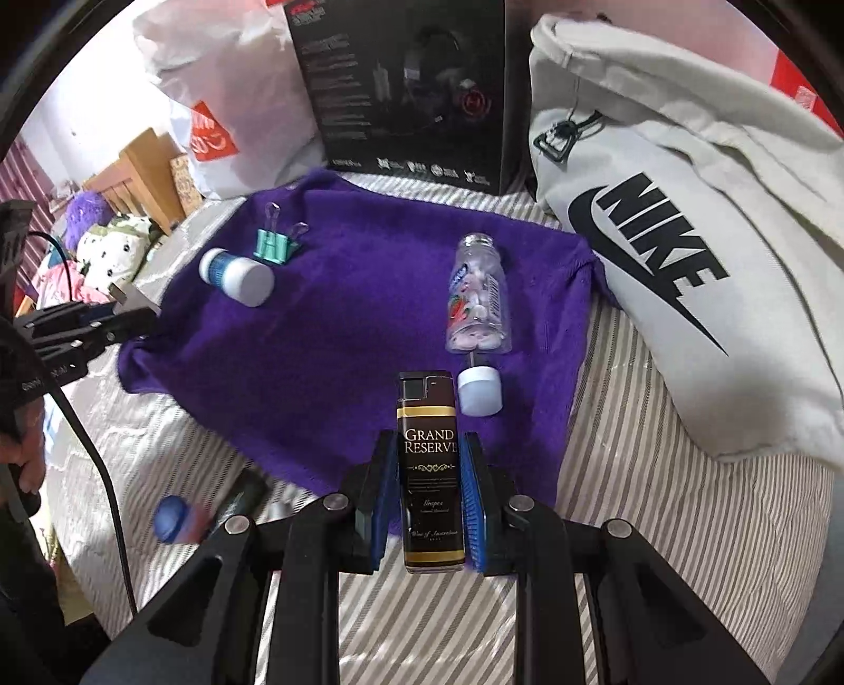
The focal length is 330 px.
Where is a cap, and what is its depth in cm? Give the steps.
Position in the image: (479, 390)
Edge pixels: (477, 365), (481, 416)
Size in the image = √((481 - 477)² + (416 - 365)²) = 51 px
Physical size ≈ 2.8 cm
Distance = focal length · physical size / size in the image = 330 · 2.8 / 51 = 18.1 cm
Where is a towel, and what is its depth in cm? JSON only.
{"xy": [327, 343], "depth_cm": 21.7}
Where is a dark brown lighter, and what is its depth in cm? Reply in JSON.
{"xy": [429, 453], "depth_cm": 11.4}
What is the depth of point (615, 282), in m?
0.187
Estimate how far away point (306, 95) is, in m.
0.252
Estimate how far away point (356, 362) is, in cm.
20.8
